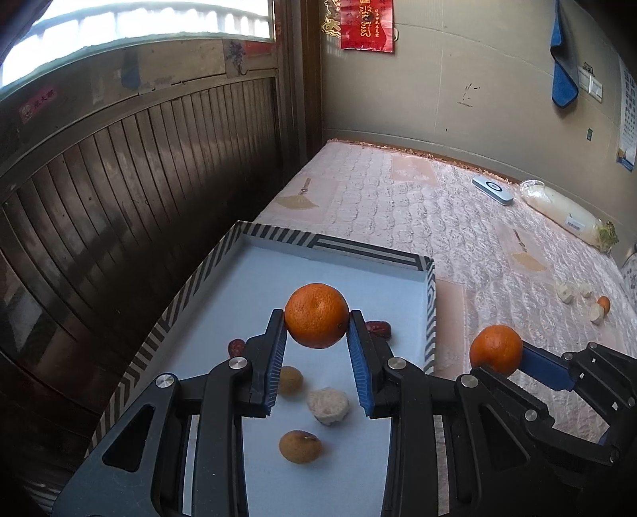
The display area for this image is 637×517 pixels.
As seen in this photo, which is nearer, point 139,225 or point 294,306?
point 294,306

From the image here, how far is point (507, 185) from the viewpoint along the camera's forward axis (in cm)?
45.5

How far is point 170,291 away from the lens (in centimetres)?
34.2

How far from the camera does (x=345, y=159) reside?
50.9 centimetres

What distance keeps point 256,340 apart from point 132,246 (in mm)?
272

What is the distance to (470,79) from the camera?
480mm

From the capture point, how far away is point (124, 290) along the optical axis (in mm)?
249

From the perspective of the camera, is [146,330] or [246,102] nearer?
[146,330]

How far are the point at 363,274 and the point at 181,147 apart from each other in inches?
12.38

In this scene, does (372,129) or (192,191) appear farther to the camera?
(372,129)

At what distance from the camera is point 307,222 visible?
336mm

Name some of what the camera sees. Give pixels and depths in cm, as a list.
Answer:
- striped tray [330, 243]: 26.0 cm
- bed [398, 207]: 36.6 cm

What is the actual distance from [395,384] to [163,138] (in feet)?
1.207

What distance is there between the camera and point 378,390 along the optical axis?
71mm

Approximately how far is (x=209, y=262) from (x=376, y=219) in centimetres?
23.1

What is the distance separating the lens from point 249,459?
13.3 cm

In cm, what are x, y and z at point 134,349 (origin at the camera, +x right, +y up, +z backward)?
(-25.8, -12.9, -26.4)

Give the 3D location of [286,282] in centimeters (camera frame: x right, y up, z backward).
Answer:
(-3.0, -2.4, -25.8)
